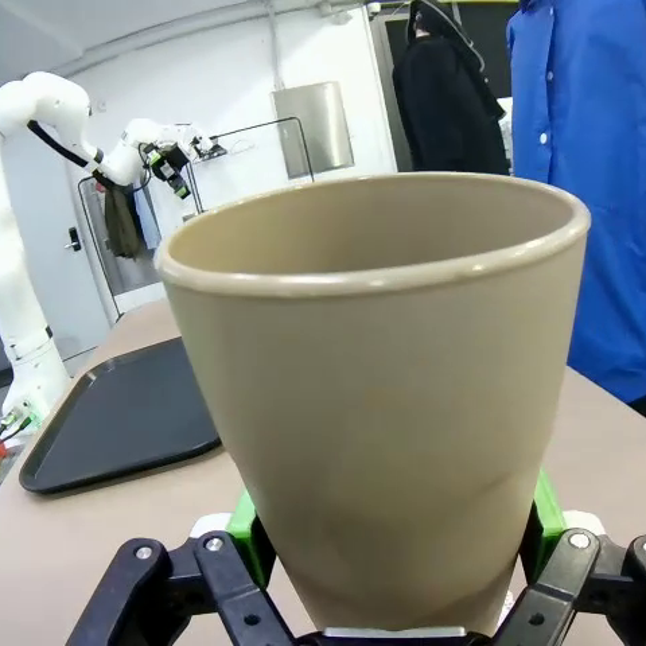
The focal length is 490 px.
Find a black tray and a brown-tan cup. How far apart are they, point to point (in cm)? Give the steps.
Black tray: pixel (133, 416), depth ≈ 49.1 cm
Brown-tan cup: pixel (376, 326), depth ≈ 5.7 cm
Gap in the image plane ≈ 29.9 cm
Depth gap = 49.1 − 5.7 = 43.4 cm
Total distance = √(gap in the image plane² + depth gap²) = √(29.9² + 43.4²) = 52.7 cm
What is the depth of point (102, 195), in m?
3.525
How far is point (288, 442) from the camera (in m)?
0.070
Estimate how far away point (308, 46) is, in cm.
369.7
